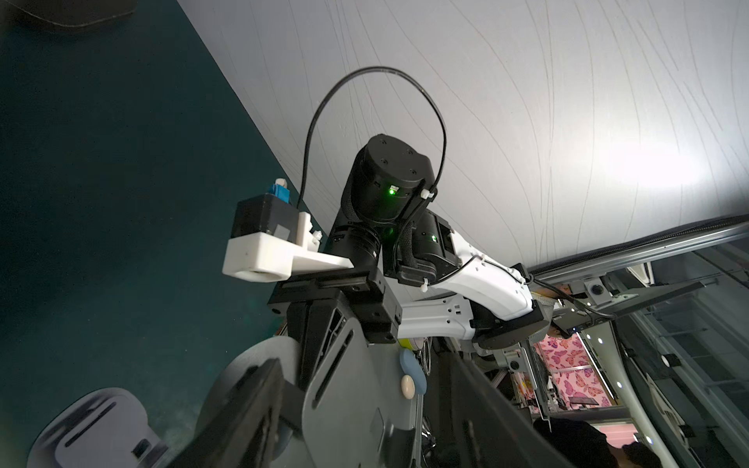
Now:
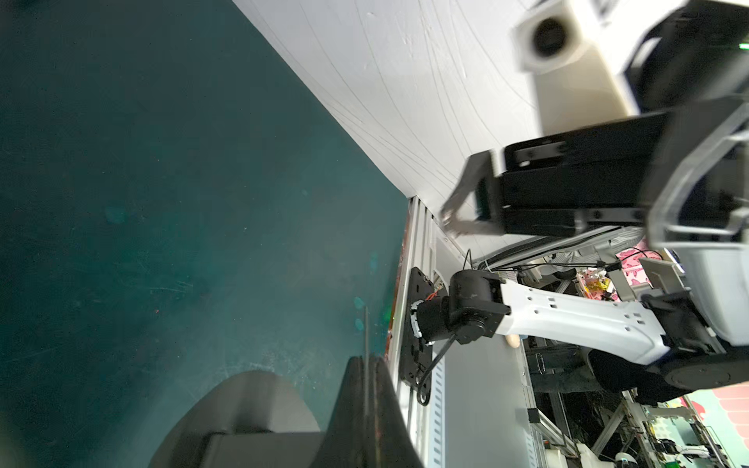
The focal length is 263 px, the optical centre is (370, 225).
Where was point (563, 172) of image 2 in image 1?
moved
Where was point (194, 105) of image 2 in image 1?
[162, 128]
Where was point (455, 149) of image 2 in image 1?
hidden
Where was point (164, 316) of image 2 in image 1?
[83, 254]
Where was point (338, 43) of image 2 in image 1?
[294, 116]
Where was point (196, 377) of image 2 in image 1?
[91, 303]
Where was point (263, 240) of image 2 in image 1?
[182, 231]
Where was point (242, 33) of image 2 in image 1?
[220, 92]
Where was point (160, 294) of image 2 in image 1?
[87, 239]
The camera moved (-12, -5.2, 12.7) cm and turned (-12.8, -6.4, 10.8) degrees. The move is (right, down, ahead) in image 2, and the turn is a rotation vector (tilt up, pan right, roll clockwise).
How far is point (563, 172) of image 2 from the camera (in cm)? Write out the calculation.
Same point in image 1: it moved, so can't triangulate
Estimated depth ≈ 18.0 cm
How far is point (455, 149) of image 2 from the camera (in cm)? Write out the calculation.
Same point in image 1: hidden, so can't triangulate
Estimated depth ≈ 57.1 cm
